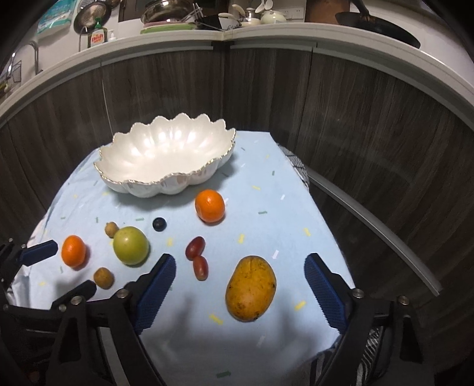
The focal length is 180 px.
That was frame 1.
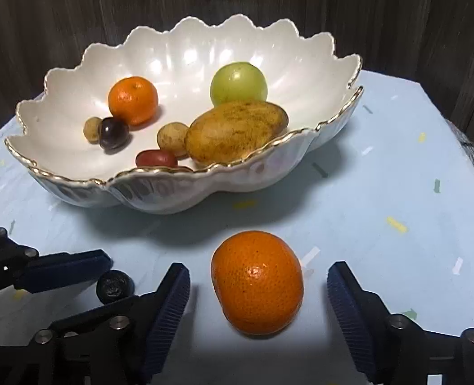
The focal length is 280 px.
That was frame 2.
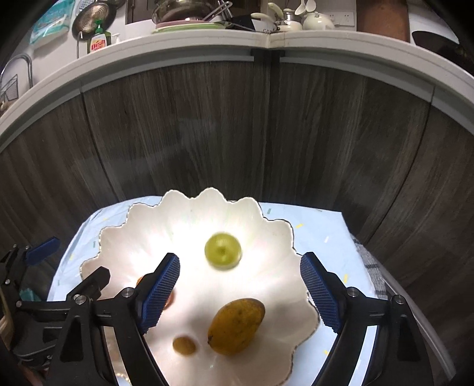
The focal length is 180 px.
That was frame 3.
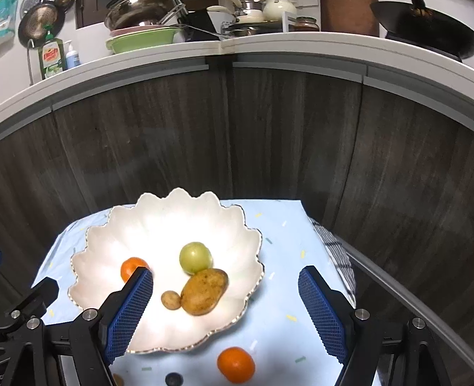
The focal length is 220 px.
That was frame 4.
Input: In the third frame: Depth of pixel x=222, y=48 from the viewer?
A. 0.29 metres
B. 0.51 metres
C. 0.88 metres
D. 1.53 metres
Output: A
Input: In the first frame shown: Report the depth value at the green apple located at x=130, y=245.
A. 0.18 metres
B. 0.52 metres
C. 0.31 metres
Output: A
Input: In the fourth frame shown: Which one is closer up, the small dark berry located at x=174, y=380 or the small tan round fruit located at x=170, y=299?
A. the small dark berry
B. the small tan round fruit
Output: A
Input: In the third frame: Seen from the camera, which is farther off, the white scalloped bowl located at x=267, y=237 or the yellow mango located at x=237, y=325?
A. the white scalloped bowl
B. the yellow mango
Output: A
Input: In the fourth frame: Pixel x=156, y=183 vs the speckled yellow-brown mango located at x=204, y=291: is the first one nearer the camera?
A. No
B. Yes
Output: A
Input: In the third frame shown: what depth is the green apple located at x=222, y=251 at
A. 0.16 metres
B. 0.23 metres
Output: B
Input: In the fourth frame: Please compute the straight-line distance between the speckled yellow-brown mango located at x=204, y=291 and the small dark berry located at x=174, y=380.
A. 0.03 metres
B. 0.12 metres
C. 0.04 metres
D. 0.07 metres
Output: B
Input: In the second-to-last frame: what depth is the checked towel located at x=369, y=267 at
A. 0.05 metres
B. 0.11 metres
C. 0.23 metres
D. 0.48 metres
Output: C
